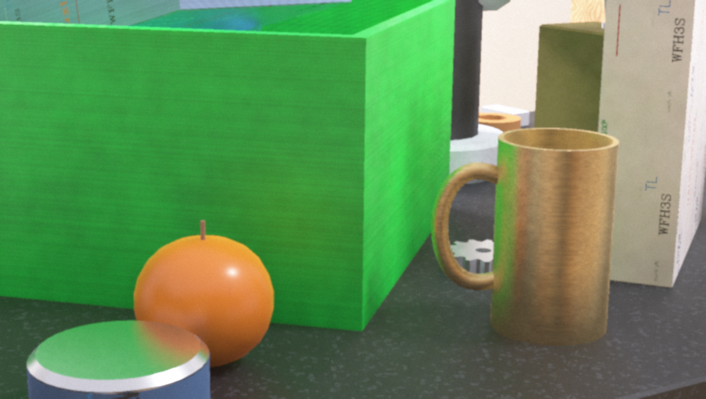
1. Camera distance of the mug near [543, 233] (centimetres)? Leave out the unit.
65.6
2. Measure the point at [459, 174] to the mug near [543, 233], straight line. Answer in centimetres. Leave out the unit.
5.9
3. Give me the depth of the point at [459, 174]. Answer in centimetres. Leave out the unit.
67.7
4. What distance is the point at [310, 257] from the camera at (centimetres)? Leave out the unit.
68.6
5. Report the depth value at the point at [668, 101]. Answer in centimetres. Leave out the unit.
74.7
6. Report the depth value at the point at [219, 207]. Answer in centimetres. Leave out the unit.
69.3
